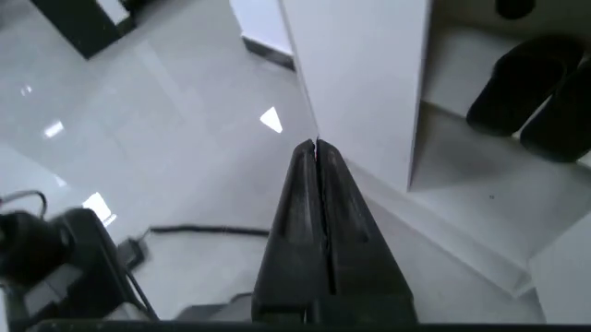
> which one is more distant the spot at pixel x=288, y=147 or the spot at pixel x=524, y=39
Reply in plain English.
The farther one is the spot at pixel x=288, y=147.
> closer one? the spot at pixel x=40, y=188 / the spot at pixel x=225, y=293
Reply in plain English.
The spot at pixel x=225, y=293 is nearer.
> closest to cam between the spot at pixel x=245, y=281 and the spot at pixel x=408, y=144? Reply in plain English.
Closer: the spot at pixel x=408, y=144
